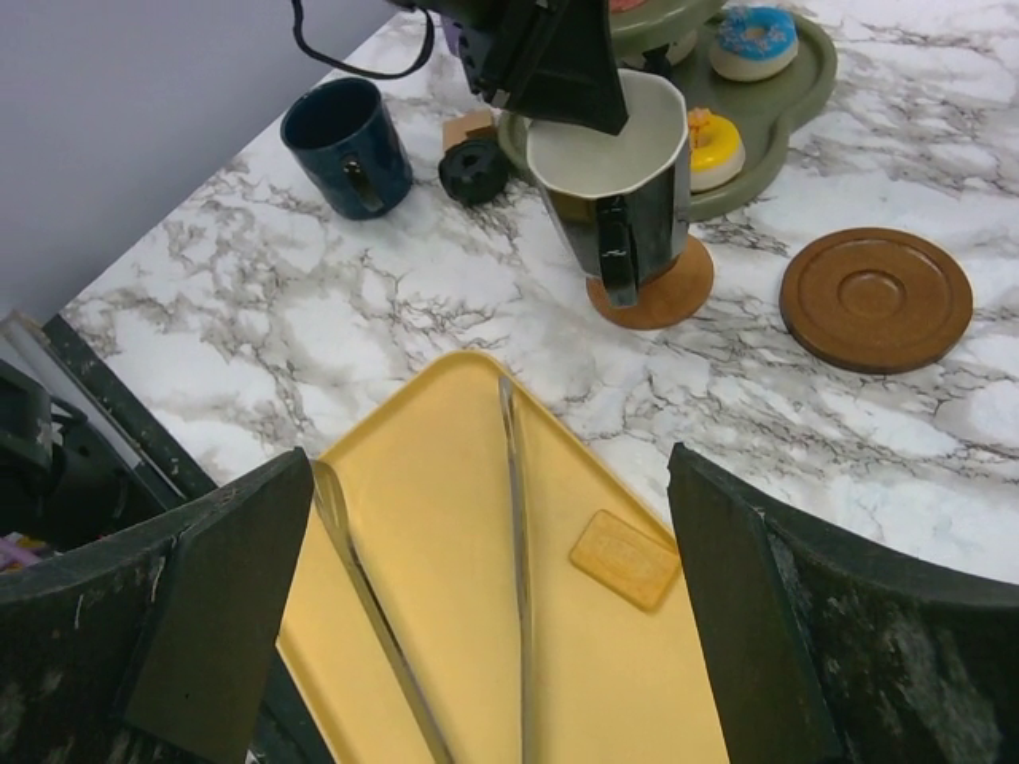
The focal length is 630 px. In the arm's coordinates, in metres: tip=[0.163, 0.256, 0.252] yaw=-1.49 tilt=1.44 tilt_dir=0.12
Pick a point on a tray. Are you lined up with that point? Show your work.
Tray: pixel (624, 696)
Where the gripper would land if it went straight down: (611, 642)
Error right in the image ≈ 0.004 m
Error up in the image ≈ -0.026 m
Image right, in the arm's axes = (cos(yaw), sin(yaw)) = (cos(-1.49), sin(-1.49)) = (0.081, -0.997)
Image up, in the arm's axes = (-sin(yaw), cos(yaw)) = (0.997, 0.081)
Move = error right × image right + error up × image up = 0.004 × (0.081, -0.997) + (-0.026) × (0.997, 0.081) = (-0.026, -0.006) m
Target = tip + move = (0.163, 0.256) + (-0.026, -0.006) = (0.137, 0.250) m
Length of the move = √((-0.026)² + (-0.006)²) = 0.027 m
Lined up (within 0.02 m)? 0.027 ≥ 0.02, so no
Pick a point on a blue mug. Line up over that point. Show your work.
Blue mug: pixel (335, 158)
Where the gripper would land if it went straight down: (611, 642)
Error right in the image ≈ -0.177 m
Error up in the image ≈ 0.355 m
Image right, in the arm's axes = (cos(yaw), sin(yaw)) = (cos(-1.49), sin(-1.49)) = (0.081, -0.997)
Image up, in the arm's axes = (-sin(yaw), cos(yaw)) = (0.997, 0.081)
Move = error right × image right + error up × image up = -0.177 × (0.081, -0.997) + 0.355 × (0.997, 0.081) = (0.340, 0.205) m
Target = tip + move = (0.163, 0.256) + (0.340, 0.205) = (0.503, 0.461) m
Length of the move = √(0.340² + 0.205²) = 0.397 m
Lined up before the move (within 0.02 m)? 0.397 ≥ 0.02, so no
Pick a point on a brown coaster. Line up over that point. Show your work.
Brown coaster: pixel (876, 301)
Where the gripper would land if it went straight down: (611, 642)
Error right in the image ≈ 0.188 m
Error up in the image ≈ 0.193 m
Image right, in the arm's axes = (cos(yaw), sin(yaw)) = (cos(-1.49), sin(-1.49)) = (0.081, -0.997)
Image up, in the arm's axes = (-sin(yaw), cos(yaw)) = (0.997, 0.081)
Move = error right × image right + error up × image up = 0.188 × (0.081, -0.997) + 0.193 × (0.997, 0.081) = (0.208, -0.172) m
Target = tip + move = (0.163, 0.256) + (0.208, -0.172) = (0.371, 0.084) m
Length of the move = √(0.208² + (-0.172)²) = 0.270 m
Lined up before the move (within 0.02 m)? 0.270 ≥ 0.02, so no
